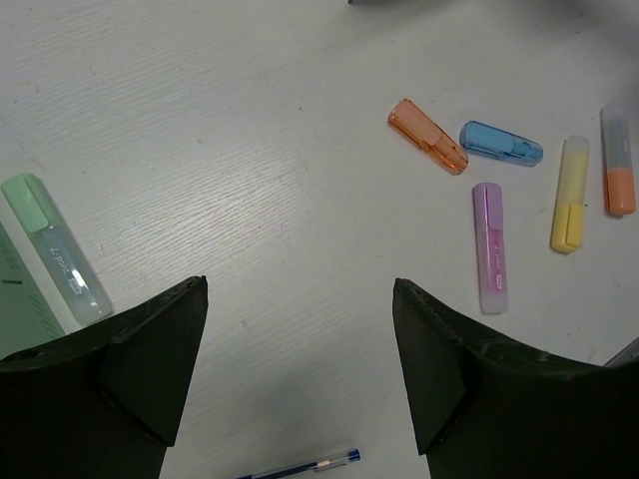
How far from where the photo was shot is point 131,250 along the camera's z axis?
0.975ft

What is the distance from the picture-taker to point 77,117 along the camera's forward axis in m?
0.302

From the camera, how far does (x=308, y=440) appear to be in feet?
0.997

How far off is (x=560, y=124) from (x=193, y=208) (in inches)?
14.64

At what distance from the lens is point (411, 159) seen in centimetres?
35.6

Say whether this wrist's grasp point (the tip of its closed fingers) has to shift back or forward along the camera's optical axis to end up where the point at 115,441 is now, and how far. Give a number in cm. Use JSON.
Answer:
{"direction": "back", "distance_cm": 6.6}

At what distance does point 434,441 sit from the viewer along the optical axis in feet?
0.319

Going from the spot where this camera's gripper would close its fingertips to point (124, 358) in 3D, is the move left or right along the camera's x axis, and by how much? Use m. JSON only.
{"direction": "left", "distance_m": 0.037}

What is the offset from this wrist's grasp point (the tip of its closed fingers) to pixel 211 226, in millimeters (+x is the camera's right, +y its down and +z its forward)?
(-75, -30, 162)

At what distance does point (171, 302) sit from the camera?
0.115 metres

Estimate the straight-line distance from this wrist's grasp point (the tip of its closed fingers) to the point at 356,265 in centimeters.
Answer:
18.7

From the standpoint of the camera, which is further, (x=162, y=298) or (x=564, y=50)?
(x=564, y=50)

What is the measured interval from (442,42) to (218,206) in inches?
10.70

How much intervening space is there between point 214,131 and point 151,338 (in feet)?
0.832

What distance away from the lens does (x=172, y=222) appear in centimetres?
30.6

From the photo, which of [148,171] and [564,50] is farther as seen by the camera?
[564,50]

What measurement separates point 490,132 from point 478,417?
0.350 metres

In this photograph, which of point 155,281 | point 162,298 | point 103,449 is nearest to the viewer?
point 103,449

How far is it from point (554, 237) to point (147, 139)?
0.375 m

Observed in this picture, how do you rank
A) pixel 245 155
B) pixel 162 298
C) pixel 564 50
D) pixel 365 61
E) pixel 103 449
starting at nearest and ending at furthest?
pixel 103 449 → pixel 162 298 → pixel 245 155 → pixel 365 61 → pixel 564 50

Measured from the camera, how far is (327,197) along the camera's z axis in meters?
0.335

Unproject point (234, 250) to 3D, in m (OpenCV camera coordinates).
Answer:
(-0.062, 0.006, 0.313)

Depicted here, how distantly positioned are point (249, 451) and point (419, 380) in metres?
0.232

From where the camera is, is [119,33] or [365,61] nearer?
[119,33]

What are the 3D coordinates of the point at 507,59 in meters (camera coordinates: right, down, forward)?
(0.199, -0.187, 0.395)

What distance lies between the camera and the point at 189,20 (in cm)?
33.0

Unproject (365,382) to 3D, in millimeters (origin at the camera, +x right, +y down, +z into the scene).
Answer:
(44, 114, 319)
